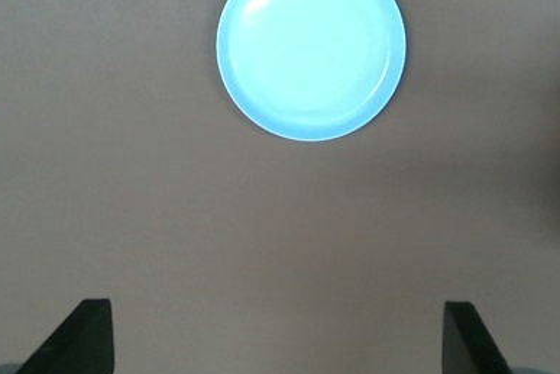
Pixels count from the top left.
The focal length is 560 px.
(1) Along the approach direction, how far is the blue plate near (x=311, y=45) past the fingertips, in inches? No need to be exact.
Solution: 16 in along the approach axis.
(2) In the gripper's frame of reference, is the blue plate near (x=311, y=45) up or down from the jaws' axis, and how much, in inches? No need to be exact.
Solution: Go 4 in up.
